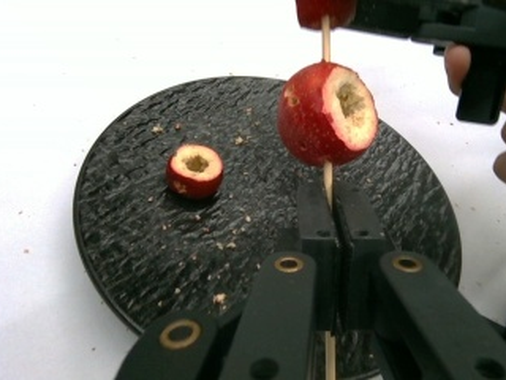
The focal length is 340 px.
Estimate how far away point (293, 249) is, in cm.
8.2
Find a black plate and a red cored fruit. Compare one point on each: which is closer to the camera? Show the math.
Black plate: pixel (174, 250), depth: about 16.1 cm
Red cored fruit: pixel (328, 119), depth: about 7.9 cm
Depths: 7.9 < 16.1
Closer to the camera: red cored fruit
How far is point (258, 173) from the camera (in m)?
0.213
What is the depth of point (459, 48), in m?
0.144
